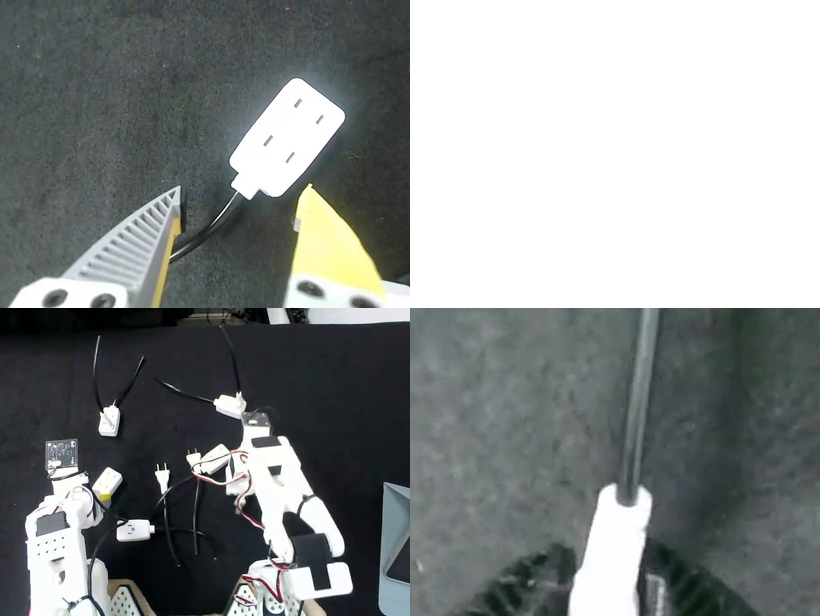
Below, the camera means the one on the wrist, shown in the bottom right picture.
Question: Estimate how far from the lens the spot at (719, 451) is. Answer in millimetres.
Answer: Roughly 123 millimeters

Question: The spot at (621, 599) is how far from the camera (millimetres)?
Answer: Roughly 115 millimeters

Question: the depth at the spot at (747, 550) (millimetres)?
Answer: Roughly 133 millimeters

